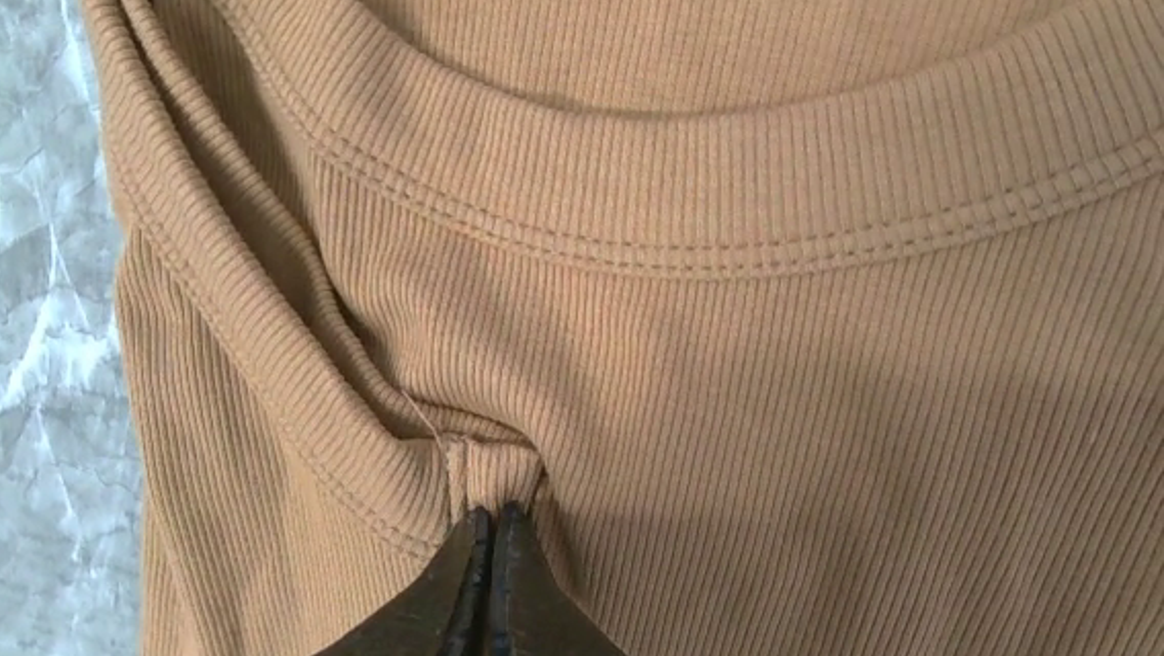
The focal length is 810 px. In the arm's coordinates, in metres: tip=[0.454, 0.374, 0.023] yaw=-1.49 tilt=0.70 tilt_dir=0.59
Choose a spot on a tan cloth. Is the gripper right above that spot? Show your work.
Tan cloth: at (746, 255)
Where the gripper would land: (512, 517)
Error right in the image ≈ 0.040 m
Error up in the image ≈ 0.051 m
Image right, in the arm's axes = (cos(yaw), sin(yaw)) = (cos(-1.49), sin(-1.49)) = (0.081, -0.997)
Image up, in the arm's axes = (-sin(yaw), cos(yaw)) = (0.997, 0.081)
Move = error right * image right + error up * image up = 0.040 * (0.081, -0.997) + 0.051 * (0.997, 0.081) = (0.054, -0.036) m
New position = tip + move = (0.454, 0.374) + (0.054, -0.036) = (0.508, 0.338) m
Length of the move = sqrt(0.054^2 + (-0.036)^2) = 0.065 m
Lined up (within 0.02 m)? 0.065 >= 0.02, so no
